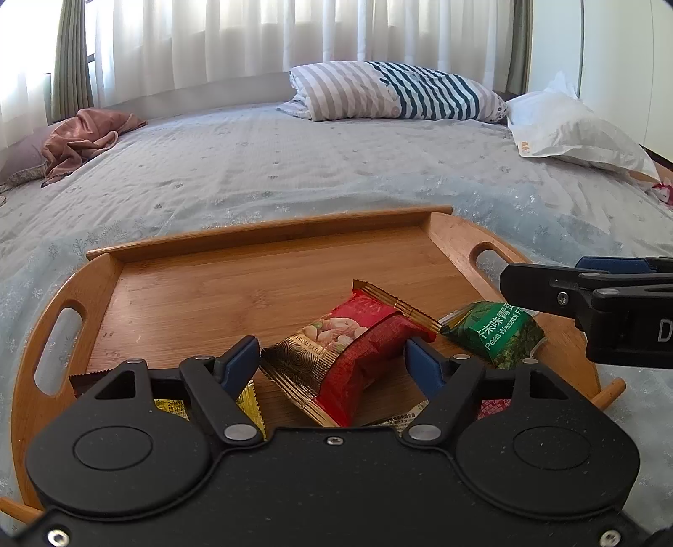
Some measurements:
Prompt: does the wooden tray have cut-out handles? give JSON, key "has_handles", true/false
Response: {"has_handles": true}

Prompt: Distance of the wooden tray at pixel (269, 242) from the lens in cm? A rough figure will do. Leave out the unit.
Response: 28

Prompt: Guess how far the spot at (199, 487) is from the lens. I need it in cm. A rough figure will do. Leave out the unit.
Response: 4

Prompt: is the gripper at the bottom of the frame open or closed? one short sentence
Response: The gripper is open.

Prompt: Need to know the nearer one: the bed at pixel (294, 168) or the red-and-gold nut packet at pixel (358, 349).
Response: red-and-gold nut packet

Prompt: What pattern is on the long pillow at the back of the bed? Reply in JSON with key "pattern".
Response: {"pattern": "stripes"}

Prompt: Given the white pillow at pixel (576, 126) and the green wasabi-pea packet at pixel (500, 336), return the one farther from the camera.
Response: white pillow

